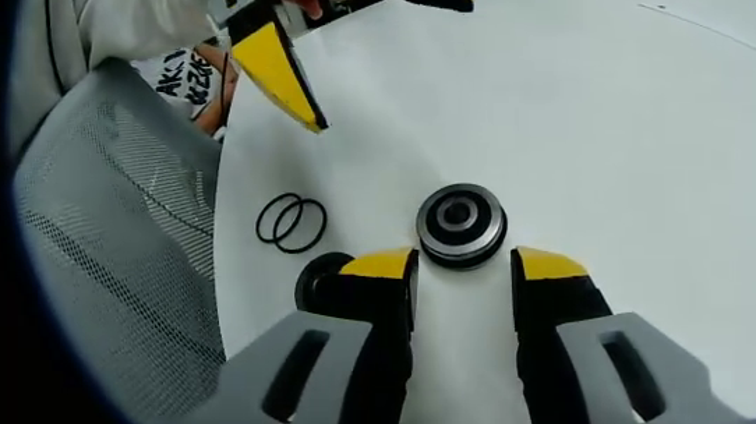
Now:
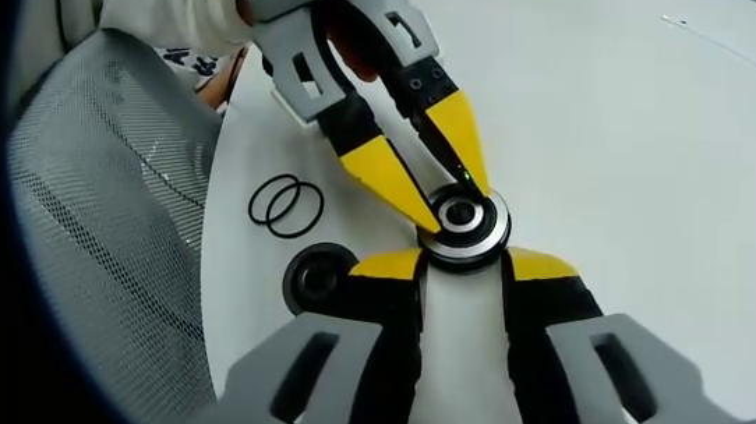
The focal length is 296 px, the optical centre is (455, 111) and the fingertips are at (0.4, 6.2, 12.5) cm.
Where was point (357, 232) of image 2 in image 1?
[360, 240]
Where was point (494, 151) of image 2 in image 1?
[488, 152]
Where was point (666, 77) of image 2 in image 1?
[647, 63]
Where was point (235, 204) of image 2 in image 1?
[242, 225]
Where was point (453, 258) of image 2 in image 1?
[451, 256]
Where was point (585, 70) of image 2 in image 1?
[566, 64]
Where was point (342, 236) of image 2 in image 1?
[346, 246]
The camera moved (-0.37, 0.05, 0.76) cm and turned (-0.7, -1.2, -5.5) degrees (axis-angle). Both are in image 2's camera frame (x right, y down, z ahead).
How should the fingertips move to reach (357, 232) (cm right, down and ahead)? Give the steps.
Same point in image 1: (360, 240)
Lens distortion: too large to triangulate
Estimated depth ~ 14.3 cm
Right of the camera ~ -5.2 cm
Down from the camera ~ 6.4 cm
From the fingertips = (right, down, depth) - fingertips = (-5.2, 6.4, 14.3) - (0.4, 6.2, 12.5) = (-5.6, 0.2, 1.8) cm
Would closing now pinch that exact spot? no
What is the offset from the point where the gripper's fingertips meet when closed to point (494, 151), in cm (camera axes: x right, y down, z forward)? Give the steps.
Same point in image 1: (488, 152)
Lens distortion: small
Without the rotation = (488, 152) rotated by (0.7, 1.2, 5.5) degrees = (490, 152)
Disparity in x = 490 - 494 = -4 px, too small to triangulate
Estimated depth ~ 18.0 cm
Right of the camera = (x - centre x) * depth / focal length = (494 - 455) * 18.0 / 296 = 2.4 cm
Down from the camera = (y - centre y) * depth / focal length = (151 - 111) * 18.0 / 296 = 2.4 cm
From the fingertips = (right, down, depth) - fingertips = (2.4, 2.4, 18.0) - (0.4, 6.2, 12.5) = (2.0, -3.8, 5.5) cm
Would closing now pinch that exact spot? no
